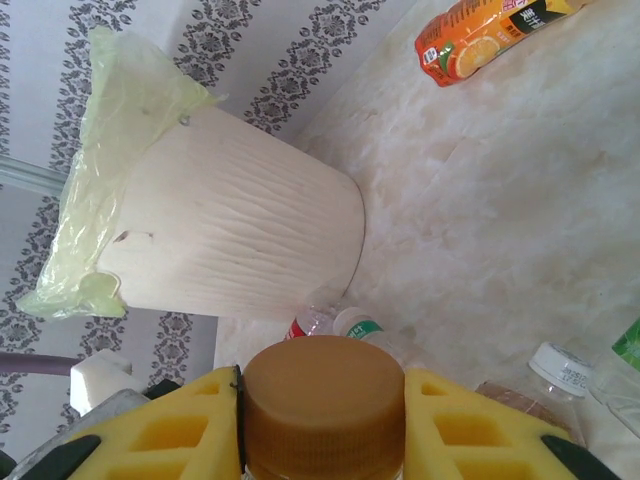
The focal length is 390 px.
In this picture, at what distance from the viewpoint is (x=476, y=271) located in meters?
0.330

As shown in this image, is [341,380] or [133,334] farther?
[133,334]

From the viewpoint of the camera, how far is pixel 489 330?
305mm

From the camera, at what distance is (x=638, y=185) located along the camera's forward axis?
9.69 inches

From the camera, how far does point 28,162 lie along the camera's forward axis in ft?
2.508

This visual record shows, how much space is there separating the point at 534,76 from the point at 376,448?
0.356m

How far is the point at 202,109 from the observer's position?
386 millimetres

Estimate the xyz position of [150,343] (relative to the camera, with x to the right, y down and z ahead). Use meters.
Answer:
(-0.344, 0.201, 0.793)

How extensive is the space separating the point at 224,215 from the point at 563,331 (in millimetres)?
287

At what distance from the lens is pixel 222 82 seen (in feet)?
2.028

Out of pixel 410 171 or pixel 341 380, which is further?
pixel 410 171

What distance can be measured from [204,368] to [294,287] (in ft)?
1.642

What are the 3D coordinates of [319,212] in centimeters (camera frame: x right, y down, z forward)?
(-0.1, -3.5, 43.4)

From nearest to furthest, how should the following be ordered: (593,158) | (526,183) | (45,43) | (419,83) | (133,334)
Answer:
(593,158) → (526,183) → (419,83) → (45,43) → (133,334)

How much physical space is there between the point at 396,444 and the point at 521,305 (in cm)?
25.2

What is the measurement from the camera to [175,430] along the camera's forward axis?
71mm

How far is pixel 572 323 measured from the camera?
25.7cm
